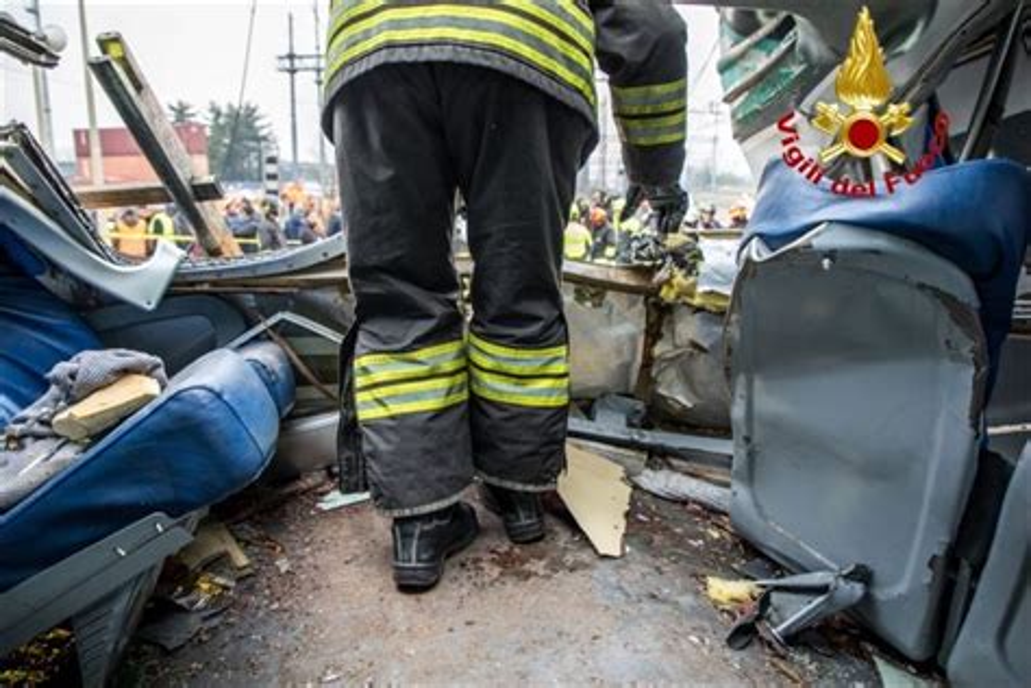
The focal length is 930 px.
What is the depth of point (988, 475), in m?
1.323
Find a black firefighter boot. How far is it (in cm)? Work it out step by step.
Position in the image: (429, 545)
Edges: (394, 580), (468, 506)
Apparent size = √((468 − 394)² + (580 − 506)²) = 105 px
Actual size ≈ 18.2 cm
Depth = focal length × actual size ÷ apparent size = 930 × 18.2 ÷ 105 = 161.2 cm
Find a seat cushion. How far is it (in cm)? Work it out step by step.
Position in the image: (272, 373)
Edges: (257, 342), (290, 408)
Apparent size = √((290 − 257)² + (408 − 342)²) = 74 px
Actual size ≈ 14.6 cm
Depth = focal length × actual size ÷ apparent size = 930 × 14.6 ÷ 74 = 183.5 cm
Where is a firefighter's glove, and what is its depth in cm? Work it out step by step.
Position in the image: (660, 205)
Edges: (627, 197), (686, 212)
Apparent size = √((686 − 627)² + (212 − 197)²) = 61 px
Actual size ≈ 13.6 cm
Depth = focal length × actual size ÷ apparent size = 930 × 13.6 ÷ 61 = 207.3 cm
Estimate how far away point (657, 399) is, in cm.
239.5
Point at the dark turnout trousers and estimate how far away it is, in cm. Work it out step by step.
Position in the image: (414, 277)
Edges: (453, 64), (457, 499)
Apparent size = √((457 − 453)² + (499 − 64)²) = 435 px
Actual size ≈ 75.9 cm
Depth = focal length × actual size ÷ apparent size = 930 × 75.9 ÷ 435 = 162.3 cm
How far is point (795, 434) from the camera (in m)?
1.602
